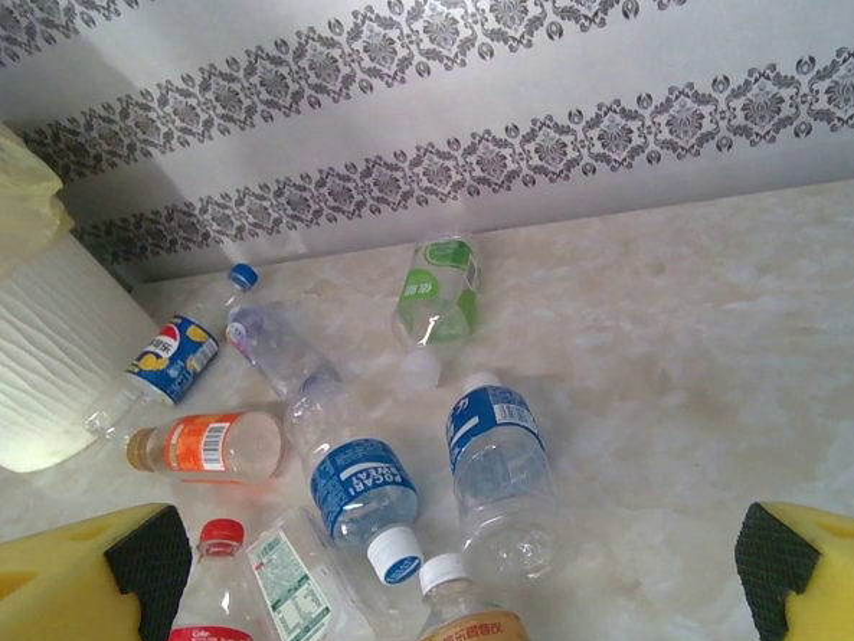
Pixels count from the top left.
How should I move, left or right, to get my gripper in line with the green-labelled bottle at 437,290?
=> left
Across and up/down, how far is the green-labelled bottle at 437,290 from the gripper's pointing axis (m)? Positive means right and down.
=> -0.02, 0.11
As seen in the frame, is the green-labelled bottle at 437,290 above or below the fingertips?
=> Above.
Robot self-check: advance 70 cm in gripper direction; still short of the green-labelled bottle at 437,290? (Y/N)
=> N.
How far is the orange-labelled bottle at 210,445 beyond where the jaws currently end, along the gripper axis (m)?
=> 0.29
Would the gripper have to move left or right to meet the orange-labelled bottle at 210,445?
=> left
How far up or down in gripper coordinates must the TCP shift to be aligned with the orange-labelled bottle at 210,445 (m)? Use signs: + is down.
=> 0.21
